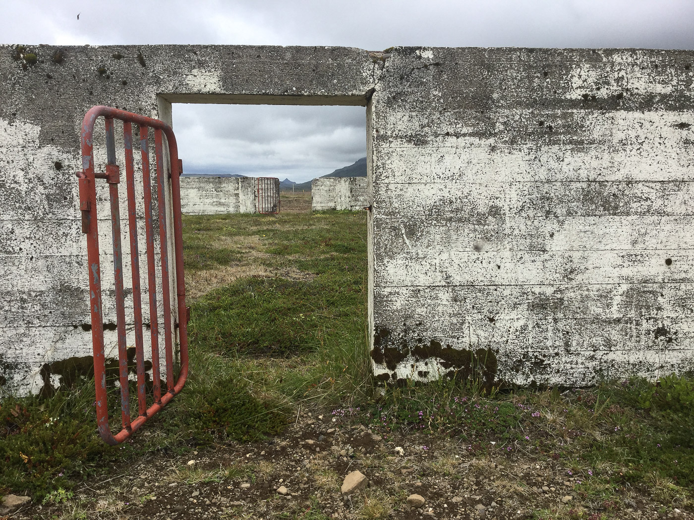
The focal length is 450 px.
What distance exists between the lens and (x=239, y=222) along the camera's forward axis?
17109mm

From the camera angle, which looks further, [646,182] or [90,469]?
[646,182]

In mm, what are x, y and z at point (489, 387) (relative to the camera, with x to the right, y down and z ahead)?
(1099, 987, 3504)

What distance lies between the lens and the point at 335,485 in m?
2.68

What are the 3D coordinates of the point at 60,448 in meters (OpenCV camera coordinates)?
(-1.74, 1.15, 2.75)

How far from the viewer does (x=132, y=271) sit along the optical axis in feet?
9.76

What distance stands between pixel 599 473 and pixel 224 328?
3827mm

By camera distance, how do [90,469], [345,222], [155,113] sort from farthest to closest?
[345,222], [155,113], [90,469]

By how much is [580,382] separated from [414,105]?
97.9 inches

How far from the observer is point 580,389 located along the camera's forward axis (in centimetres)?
354

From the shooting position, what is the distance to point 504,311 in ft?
11.3

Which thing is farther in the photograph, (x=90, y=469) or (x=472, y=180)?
(x=472, y=180)

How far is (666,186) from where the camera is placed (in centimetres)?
342

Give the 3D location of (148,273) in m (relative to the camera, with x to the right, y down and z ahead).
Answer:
(-1.31, 0.09, 3.00)

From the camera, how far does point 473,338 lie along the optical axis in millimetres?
3473

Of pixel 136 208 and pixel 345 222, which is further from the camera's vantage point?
pixel 345 222

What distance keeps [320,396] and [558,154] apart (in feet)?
8.40

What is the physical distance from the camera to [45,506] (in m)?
2.49

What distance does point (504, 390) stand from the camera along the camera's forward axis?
11.6ft

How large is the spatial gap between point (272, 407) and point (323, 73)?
2479 millimetres

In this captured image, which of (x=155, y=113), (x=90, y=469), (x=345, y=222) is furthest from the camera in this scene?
(x=345, y=222)

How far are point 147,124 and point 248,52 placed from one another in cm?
90

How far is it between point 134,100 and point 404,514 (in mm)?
3212
